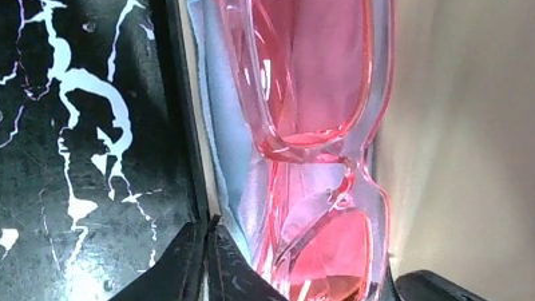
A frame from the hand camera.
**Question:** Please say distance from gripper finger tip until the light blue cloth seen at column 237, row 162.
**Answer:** About 1.1 inches from the light blue cloth seen at column 237, row 162.

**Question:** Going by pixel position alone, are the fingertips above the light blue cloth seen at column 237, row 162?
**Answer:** No.

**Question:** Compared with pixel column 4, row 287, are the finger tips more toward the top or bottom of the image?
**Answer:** The finger tips are nearer the top of the image than pixel column 4, row 287.

